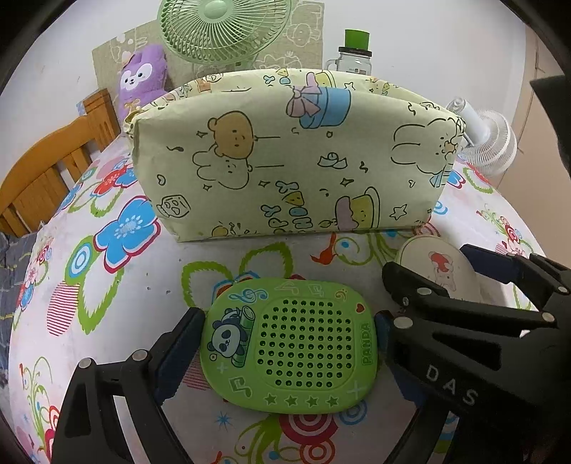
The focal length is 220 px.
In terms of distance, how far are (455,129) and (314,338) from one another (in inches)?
5.55

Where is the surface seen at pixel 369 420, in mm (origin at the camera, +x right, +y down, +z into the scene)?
(41, 86, 80)

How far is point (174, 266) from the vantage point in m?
0.14

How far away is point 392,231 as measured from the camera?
0.517ft

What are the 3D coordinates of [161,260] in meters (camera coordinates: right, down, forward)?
(-0.092, 0.008, 0.141)

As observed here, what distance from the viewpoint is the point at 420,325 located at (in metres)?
0.07

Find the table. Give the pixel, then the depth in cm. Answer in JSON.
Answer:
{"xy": [107, 303], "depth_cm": 11.7}

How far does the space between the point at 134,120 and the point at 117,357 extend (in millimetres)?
135

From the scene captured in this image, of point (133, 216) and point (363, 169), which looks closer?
point (363, 169)

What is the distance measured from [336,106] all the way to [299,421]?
0.15m

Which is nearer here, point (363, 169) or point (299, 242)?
point (363, 169)

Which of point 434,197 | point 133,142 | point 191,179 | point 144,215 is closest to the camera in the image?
point 133,142

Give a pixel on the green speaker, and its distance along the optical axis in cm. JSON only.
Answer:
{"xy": [291, 343], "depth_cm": 10.0}

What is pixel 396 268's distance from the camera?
0.11 meters

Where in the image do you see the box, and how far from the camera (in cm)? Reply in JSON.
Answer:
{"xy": [296, 154], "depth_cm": 9.8}

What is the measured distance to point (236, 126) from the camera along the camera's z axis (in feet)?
0.27

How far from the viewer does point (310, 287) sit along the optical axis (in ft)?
0.39

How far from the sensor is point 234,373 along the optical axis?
89 millimetres

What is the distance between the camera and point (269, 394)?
8.4 cm

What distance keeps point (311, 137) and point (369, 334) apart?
10.0cm
